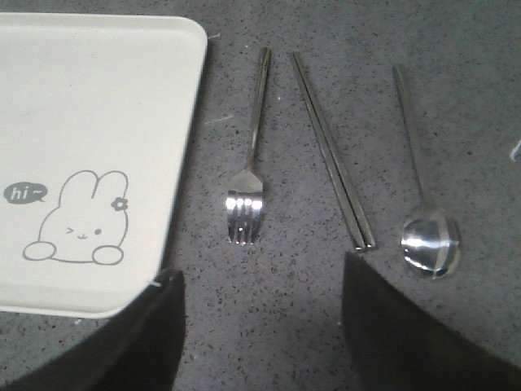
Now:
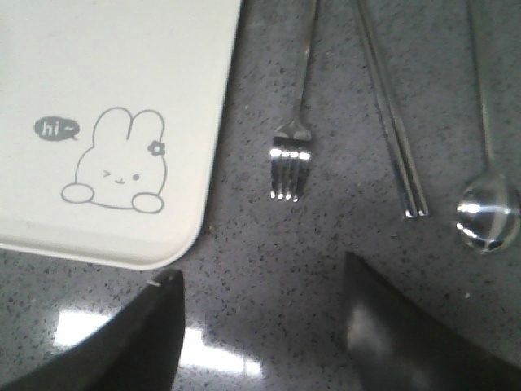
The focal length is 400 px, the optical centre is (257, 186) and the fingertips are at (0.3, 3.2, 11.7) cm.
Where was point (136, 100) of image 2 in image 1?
[102, 163]
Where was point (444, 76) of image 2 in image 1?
[378, 129]
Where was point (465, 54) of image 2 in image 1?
[395, 111]
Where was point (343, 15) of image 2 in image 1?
[289, 86]
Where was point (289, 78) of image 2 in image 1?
[244, 137]
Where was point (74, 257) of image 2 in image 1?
[30, 310]
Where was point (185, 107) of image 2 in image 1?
[148, 167]
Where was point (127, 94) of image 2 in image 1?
[94, 158]
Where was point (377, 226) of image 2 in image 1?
[330, 261]
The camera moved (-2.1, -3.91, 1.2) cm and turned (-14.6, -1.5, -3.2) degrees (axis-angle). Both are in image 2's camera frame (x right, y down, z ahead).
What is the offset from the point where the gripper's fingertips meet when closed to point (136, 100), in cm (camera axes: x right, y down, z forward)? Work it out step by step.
Same point in image 1: (102, 163)
Lens distortion: small
Without the rotation = (102, 163) rotated by (14.6, 1.5, 3.2) degrees = (111, 49)
Parallax in y = 49 - 100 = -51 px
Pixels from centre = 49 - 186 = -137 px
Depth = (focal length * move down - pixels from centre * move ahead) / parallax = (400 * (-3.91) - (-137) * 1.2) / (-51) = (-1564 - (-164.4)) / (-51) = -1399.6 / (-51) = 27.4 cm
Right of the camera = (x - centre x) * depth / focal length = (136 - 257) * 27.4 / 400 = -8.3 cm
Down from the camera = (y - centre y) * depth / focal length = (100 - 186) * 27.4 / 400 = -5.9 cm
From the fingertips = (right, down, depth) - fingertips = (-8.3, -5.9, 27.4) - (0.3, 3.2, 11.7) = (-8.6, -9.1, 15.7) cm
Would closing now pinch that exact spot? no
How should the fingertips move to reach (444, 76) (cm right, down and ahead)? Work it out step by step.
Same point in image 1: (378, 129)
Lens distortion: small
Without the rotation = (378, 129) rotated by (14.6, 1.5, 3.2) degrees = (405, 26)
Parallax in y = 26 - 76 = -50 px
Pixels from centre = 26 - 186 = -160 px
Depth = (focal length * move down - pixels from centre * move ahead) / parallax = (400 * (-3.91) - (-160) * 1.2) / (-50) = (-1564 - (-192)) / (-50) = -1372 / (-50) = 27.4 cm
Right of the camera: about 12.6 cm
Down from the camera: about -7.4 cm
From the fingertips = (right, down, depth) - fingertips = (12.6, -7.4, 27.4) - (0.3, 3.2, 11.7) = (12.3, -10.6, 15.7) cm
Would closing now pinch that exact spot? no
